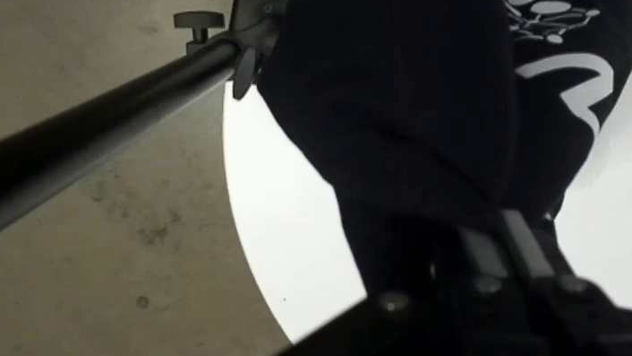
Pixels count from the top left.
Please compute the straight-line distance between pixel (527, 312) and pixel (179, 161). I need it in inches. Approximately 59.2 inches.
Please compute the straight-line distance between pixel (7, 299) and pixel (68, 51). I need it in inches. Approximately 27.6 inches.
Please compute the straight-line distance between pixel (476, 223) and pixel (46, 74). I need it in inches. Approximately 61.7 inches.
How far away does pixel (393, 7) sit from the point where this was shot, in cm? 19.8 centimeters from the camera.
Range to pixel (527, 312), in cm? It's 12.2 centimeters away.
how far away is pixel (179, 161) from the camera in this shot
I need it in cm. Looks like 158.2 centimeters.
